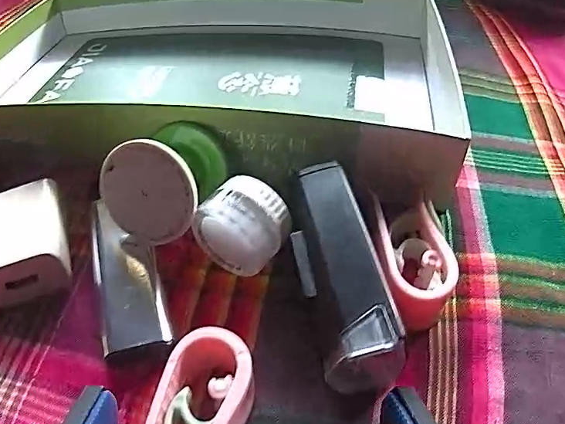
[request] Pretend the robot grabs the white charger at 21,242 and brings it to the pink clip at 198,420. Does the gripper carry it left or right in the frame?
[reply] right
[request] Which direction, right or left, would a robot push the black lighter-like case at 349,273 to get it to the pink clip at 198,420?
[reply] left
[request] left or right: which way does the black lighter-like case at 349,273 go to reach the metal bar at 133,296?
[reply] left
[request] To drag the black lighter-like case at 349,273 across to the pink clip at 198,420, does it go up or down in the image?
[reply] down
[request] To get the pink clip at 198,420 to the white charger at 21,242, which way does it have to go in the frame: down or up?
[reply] up
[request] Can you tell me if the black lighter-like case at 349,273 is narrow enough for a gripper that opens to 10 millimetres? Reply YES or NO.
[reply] NO
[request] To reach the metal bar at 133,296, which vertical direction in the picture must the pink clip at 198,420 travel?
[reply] up
